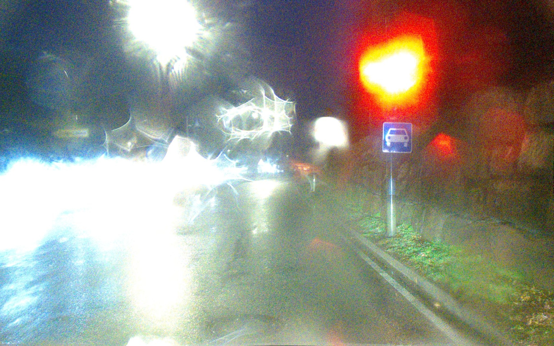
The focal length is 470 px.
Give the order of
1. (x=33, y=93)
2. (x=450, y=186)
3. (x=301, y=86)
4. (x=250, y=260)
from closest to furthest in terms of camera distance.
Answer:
(x=250, y=260) < (x=450, y=186) < (x=33, y=93) < (x=301, y=86)

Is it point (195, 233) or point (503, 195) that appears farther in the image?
point (195, 233)

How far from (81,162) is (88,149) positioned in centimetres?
59

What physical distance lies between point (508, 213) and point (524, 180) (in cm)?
55

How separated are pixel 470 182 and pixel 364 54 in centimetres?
359

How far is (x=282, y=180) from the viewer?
70730mm

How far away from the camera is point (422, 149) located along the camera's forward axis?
9.70 metres

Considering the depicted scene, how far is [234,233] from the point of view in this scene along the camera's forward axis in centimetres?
1102

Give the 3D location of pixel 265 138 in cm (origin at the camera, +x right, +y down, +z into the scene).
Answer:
(-246, -458, 7051)

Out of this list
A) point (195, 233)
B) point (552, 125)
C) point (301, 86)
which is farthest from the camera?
point (301, 86)

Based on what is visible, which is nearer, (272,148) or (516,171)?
(516,171)

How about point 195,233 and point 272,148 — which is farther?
point 272,148

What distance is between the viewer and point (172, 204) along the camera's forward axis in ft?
65.0

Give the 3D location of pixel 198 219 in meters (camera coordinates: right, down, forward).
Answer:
(-2.51, 1.43, 14.05)

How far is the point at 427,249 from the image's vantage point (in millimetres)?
7639

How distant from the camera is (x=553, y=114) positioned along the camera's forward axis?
5.35 m

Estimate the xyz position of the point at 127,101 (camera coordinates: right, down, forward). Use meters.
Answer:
(-6.34, -2.70, 19.22)

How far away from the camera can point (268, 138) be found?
7053cm

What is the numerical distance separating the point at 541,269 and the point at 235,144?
66.2 meters

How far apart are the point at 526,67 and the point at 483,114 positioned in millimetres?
8467

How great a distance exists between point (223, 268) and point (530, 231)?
4429 mm

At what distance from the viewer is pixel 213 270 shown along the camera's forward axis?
7441mm

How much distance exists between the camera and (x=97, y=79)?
18.8 m
